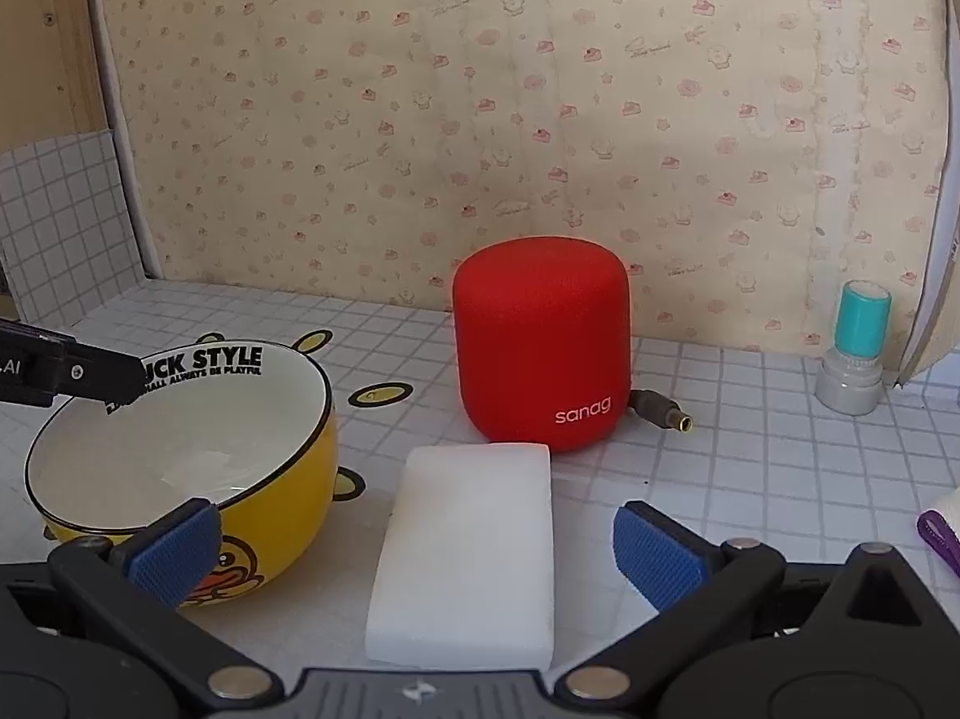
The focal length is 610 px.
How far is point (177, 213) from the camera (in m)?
0.479
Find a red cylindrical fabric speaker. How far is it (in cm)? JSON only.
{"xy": [540, 309], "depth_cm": 22.8}
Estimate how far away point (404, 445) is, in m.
0.285
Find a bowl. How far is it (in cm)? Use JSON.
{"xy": [232, 422], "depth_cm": 24.2}
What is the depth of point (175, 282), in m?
0.516
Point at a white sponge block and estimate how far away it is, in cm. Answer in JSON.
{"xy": [462, 596], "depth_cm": 18.0}
